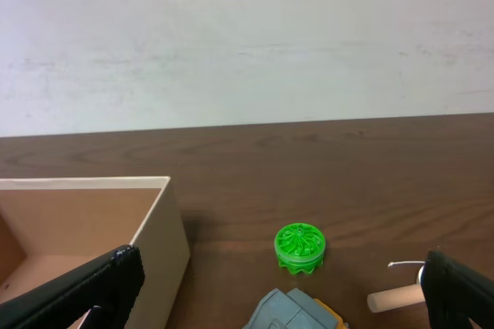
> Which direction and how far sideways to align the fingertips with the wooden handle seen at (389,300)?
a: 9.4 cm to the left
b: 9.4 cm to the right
b
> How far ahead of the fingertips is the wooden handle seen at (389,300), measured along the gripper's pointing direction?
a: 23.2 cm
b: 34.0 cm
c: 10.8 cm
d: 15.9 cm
c
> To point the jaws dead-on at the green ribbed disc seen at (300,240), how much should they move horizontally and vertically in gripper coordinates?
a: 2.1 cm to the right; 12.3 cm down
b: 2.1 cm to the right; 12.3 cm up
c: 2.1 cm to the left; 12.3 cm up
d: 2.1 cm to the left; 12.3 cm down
a
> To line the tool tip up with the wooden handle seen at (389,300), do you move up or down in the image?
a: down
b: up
a
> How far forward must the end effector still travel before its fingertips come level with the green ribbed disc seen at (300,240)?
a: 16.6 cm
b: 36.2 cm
a
